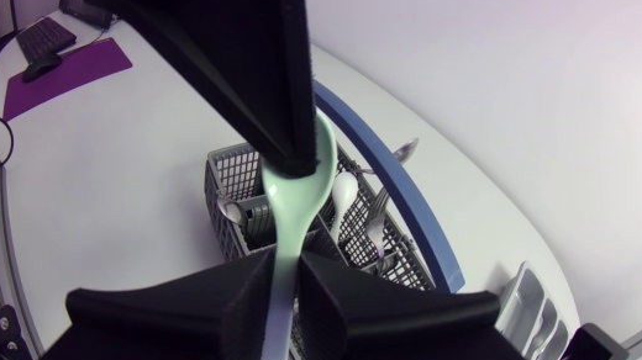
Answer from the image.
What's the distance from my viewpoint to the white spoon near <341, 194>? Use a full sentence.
The white spoon near <341, 194> lies at roughly 29.5 cm from the camera.
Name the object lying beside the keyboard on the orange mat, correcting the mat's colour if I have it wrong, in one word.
Purple
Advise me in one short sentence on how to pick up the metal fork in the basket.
Grip the fork firmly and lift it straight up so its tines don't snag on the basket's mesh.
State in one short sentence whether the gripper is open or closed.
The gripper is closed on a spoon.
